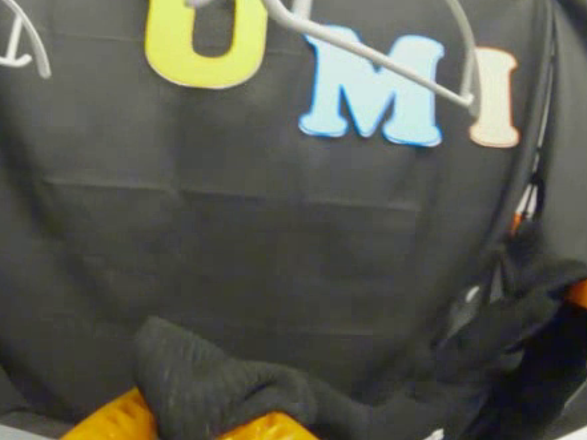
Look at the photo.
The range from the camera to point [145, 186] is 33.5 inches.
The distance separating point [179, 64] and point [378, 107] is roughly 17.6 inches.
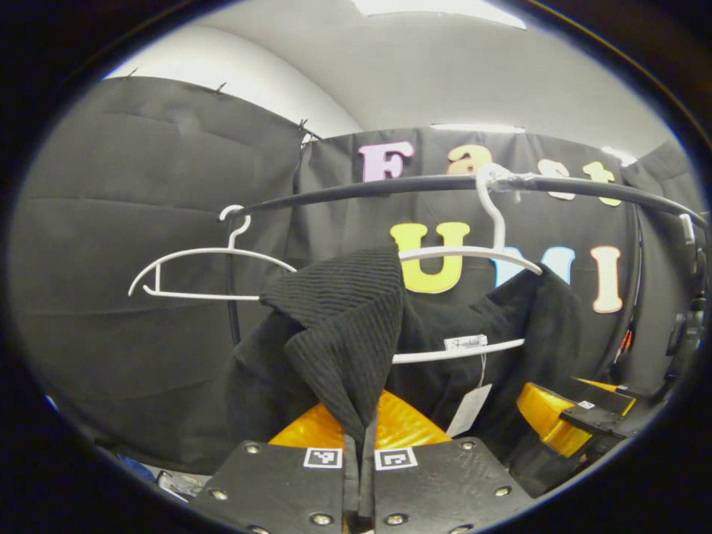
The range from the camera to the black rail at pixel [403, 185] is 10.4 inches.
The distance separating the black sweater at pixel [343, 325] and point [241, 320] is roughly 39.5 inches.
